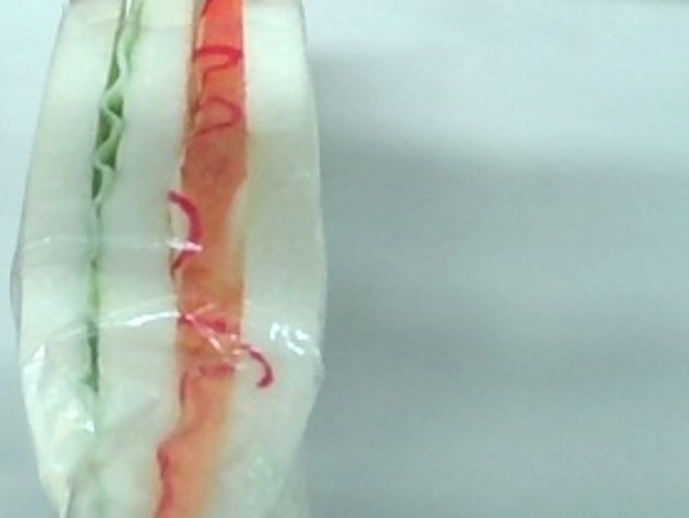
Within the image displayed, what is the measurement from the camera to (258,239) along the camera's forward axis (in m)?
0.14

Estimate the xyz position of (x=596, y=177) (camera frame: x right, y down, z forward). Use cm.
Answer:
(8.0, -2.7, 32.2)

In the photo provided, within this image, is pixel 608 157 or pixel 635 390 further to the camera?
pixel 635 390

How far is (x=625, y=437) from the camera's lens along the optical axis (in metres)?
0.35

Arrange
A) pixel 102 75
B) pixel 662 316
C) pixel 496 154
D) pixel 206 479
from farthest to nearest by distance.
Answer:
pixel 662 316, pixel 496 154, pixel 102 75, pixel 206 479

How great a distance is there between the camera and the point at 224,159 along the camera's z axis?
146 millimetres

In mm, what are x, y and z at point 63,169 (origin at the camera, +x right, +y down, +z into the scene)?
(-43, -14, 144)

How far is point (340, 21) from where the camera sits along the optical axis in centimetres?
30.0

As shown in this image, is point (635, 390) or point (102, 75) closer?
point (102, 75)

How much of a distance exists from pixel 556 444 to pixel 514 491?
0.075 ft

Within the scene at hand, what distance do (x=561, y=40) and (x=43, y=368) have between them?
0.22 meters

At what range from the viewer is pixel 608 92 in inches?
12.36

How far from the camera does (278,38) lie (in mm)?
164

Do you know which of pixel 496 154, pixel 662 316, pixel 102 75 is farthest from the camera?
pixel 662 316

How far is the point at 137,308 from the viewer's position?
0.435ft

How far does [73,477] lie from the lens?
0.421ft

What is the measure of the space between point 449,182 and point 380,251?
0.105 feet

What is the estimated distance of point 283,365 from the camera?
13.6 cm

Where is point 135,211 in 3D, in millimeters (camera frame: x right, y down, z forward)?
(-31, -7, 139)

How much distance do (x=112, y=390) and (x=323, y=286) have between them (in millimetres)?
34

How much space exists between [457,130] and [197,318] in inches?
7.68

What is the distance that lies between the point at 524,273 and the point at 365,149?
6.8 cm
